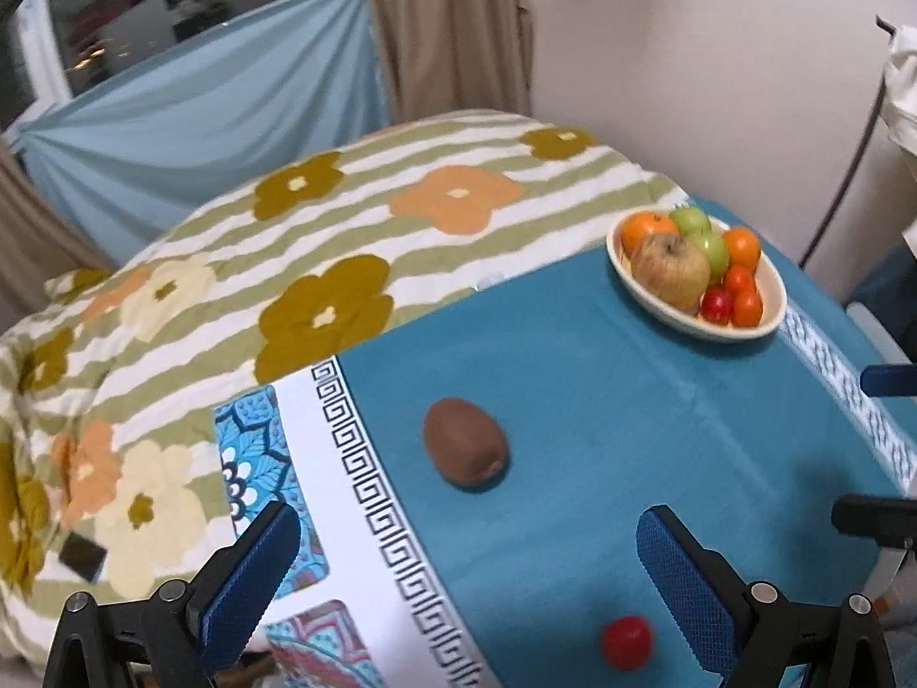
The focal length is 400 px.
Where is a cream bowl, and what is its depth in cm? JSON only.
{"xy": [768, 321], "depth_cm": 30.1}
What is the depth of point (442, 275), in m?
0.671
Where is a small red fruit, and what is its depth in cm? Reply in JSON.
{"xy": [626, 642], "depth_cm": 18.2}
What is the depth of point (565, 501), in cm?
25.7
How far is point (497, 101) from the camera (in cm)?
127.2
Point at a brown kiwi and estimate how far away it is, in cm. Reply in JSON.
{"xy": [465, 446], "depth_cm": 24.9}
